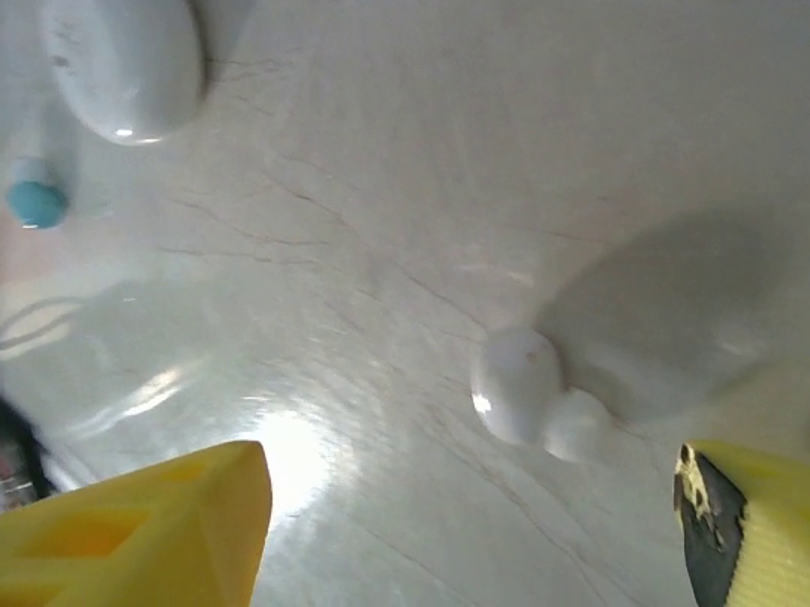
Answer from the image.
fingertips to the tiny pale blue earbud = 20.5cm
